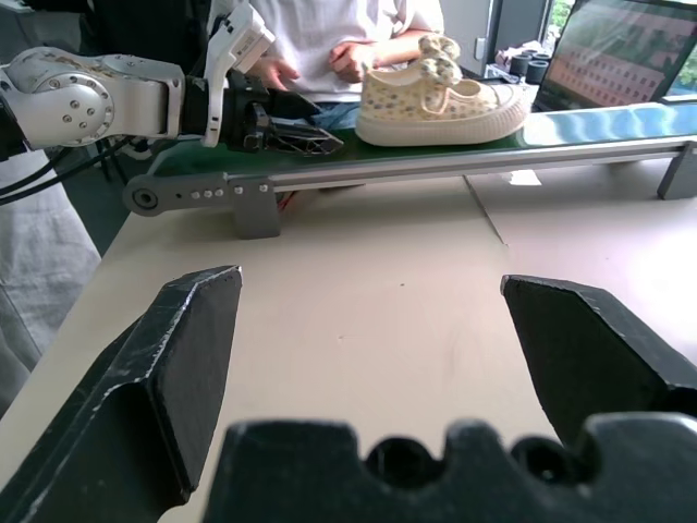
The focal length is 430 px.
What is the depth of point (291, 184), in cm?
36.6
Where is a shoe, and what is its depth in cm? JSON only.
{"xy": [422, 104], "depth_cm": 36.3}
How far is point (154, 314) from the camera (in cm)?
6.8
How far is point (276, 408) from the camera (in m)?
0.265
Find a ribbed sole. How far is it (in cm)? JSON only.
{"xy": [494, 125], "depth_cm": 37.7}
